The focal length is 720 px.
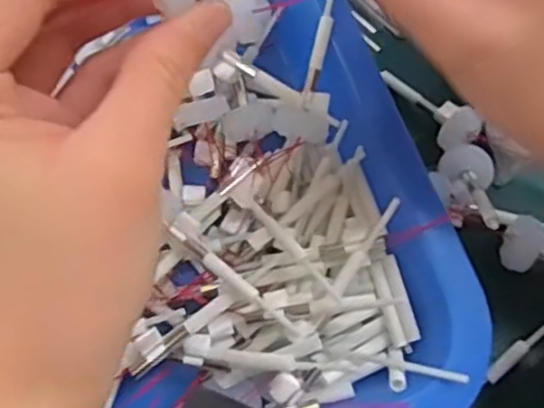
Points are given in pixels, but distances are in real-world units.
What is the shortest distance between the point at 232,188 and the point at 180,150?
0.102 ft

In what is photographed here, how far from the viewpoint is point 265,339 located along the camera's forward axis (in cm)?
25.7

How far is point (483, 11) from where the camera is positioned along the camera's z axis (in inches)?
7.90

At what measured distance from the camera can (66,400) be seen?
0.168 m

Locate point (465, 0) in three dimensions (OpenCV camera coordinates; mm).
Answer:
(55, -58, 201)

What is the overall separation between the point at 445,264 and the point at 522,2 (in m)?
0.097

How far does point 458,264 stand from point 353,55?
0.280 feet

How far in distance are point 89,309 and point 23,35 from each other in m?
0.066

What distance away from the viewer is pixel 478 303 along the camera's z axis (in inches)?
9.85

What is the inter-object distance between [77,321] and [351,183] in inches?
5.26

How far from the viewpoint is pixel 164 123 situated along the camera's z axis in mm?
181

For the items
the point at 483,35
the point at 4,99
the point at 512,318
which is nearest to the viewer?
the point at 4,99

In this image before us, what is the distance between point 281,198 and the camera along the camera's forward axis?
270 mm

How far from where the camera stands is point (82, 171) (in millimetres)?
163

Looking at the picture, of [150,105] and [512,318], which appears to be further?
[512,318]

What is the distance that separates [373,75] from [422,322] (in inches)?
3.61

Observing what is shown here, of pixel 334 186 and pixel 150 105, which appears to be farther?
pixel 334 186

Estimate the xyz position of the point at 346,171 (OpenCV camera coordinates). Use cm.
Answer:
(2.8, -1.3, 27.3)

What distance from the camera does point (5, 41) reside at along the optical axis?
0.161m

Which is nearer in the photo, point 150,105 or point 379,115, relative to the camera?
point 150,105

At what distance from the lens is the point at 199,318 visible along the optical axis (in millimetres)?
252

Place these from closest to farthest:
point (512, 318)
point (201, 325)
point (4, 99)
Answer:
point (4, 99), point (201, 325), point (512, 318)

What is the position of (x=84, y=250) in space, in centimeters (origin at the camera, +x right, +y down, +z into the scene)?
(-4.3, 1.0, 16.6)
